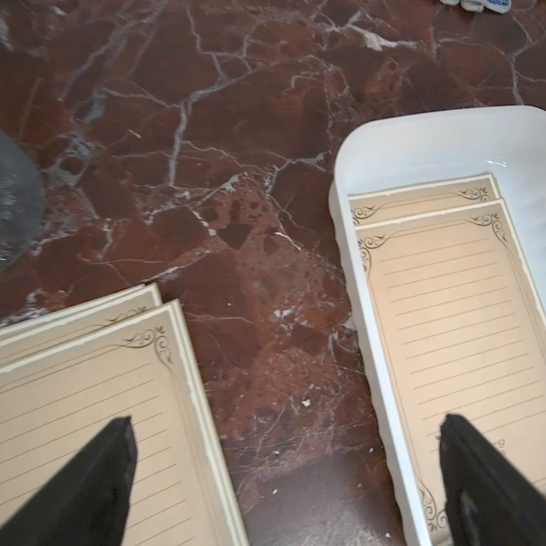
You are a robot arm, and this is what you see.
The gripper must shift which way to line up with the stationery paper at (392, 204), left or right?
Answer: right
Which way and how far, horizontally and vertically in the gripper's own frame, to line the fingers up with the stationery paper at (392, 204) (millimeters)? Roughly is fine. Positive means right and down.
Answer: (104, 66)
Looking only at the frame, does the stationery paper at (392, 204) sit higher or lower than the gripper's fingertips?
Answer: higher
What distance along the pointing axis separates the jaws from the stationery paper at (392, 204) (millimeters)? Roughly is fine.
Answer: 279
